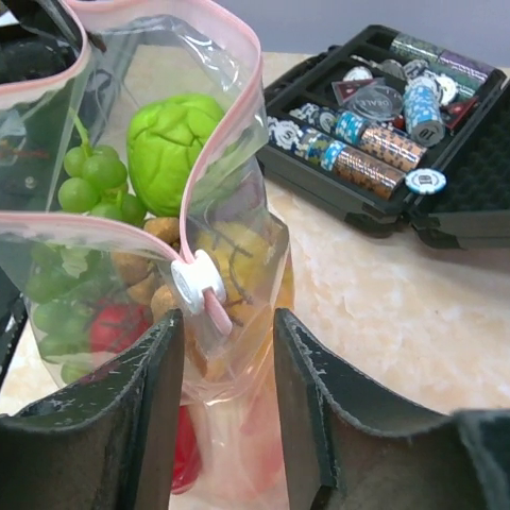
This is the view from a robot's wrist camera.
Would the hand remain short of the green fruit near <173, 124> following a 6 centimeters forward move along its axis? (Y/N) Y.
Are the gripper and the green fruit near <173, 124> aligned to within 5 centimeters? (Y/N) Y.
